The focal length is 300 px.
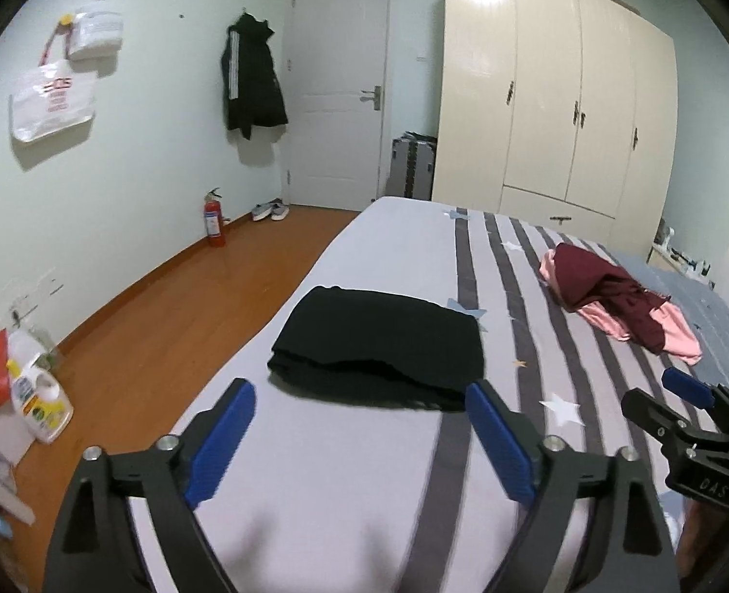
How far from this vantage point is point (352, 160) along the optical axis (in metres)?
2.156

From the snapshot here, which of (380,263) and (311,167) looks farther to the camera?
(311,167)

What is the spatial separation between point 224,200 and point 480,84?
177.3cm

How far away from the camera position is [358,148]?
2091 millimetres

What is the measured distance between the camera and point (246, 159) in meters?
1.921

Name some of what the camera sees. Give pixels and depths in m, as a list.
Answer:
- folded black garment [380,351]: 0.345 m
- bed [370,489]: 0.242 m

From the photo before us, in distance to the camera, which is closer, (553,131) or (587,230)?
(553,131)

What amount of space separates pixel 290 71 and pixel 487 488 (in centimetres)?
268.8

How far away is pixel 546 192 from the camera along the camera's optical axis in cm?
138.4

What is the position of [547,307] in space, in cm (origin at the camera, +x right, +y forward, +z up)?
(37.1, 52.2, -2.2)

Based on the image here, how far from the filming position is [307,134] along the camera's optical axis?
2128mm

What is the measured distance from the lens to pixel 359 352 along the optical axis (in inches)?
13.51

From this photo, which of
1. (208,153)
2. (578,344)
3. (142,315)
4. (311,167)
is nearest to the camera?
(578,344)

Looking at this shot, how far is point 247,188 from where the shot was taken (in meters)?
2.030

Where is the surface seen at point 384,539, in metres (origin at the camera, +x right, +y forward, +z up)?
(0.018, 0.198, -0.216)

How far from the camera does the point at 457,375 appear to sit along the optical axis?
1.103 feet

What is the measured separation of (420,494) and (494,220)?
92.2cm

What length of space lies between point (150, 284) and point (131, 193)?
0.523 metres
